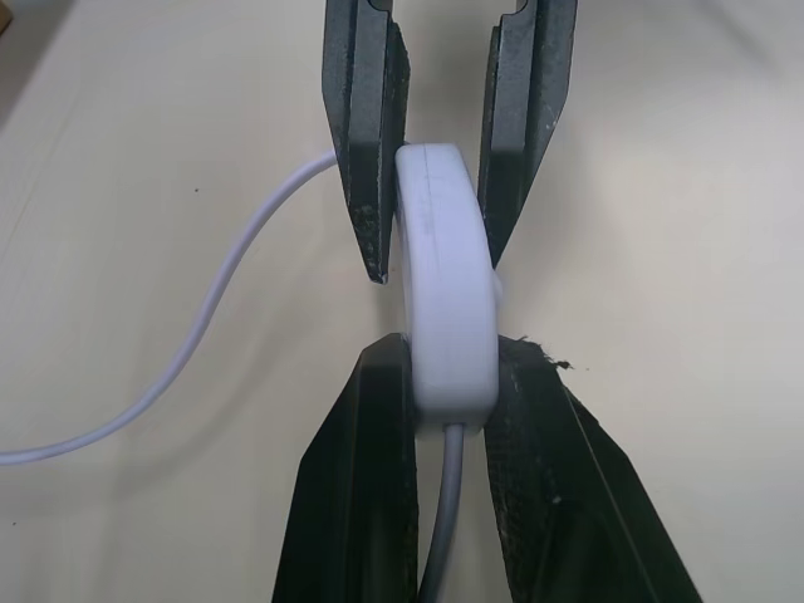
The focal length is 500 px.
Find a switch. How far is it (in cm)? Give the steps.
Position in the image: (441, 294)
Edge pixels: (407, 287), (494, 281)
Size in the image = √((494 − 407)² + (287 − 281)²) = 87 px
True size ≈ 1.4 cm
Depth = focal length × true size ÷ size in the image = 500 × 1.4 ÷ 87 = 8.0 cm
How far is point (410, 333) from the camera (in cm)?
7.8
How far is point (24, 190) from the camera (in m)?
0.288
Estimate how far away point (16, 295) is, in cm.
24.3
